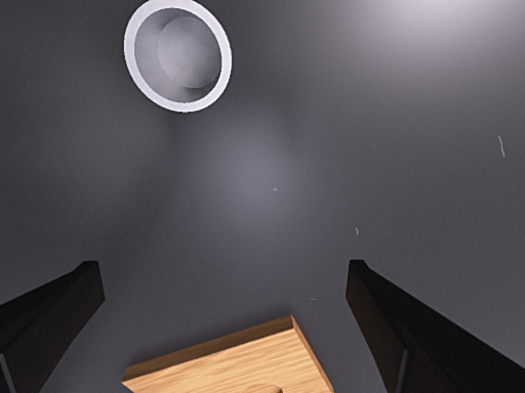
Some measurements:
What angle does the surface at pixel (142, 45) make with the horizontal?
88°
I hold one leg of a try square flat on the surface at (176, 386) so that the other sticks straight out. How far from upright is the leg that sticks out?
0°
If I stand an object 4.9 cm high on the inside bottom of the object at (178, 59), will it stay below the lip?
no
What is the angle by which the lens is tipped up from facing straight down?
30°
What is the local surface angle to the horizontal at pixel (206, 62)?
0°
